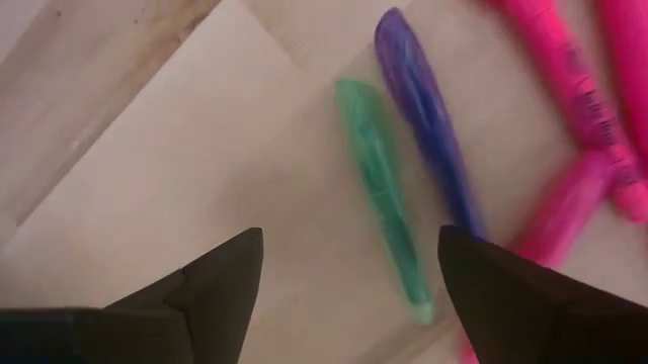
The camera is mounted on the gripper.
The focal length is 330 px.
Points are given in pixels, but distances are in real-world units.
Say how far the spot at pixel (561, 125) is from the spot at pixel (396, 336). about 94 millimeters
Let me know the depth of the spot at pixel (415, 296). about 120 millimeters
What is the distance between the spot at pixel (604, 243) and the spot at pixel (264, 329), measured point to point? about 126 millimeters
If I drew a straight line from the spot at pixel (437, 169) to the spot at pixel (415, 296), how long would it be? about 47 millimeters
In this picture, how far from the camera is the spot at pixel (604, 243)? about 112 millimeters
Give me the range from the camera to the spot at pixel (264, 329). about 128 millimeters
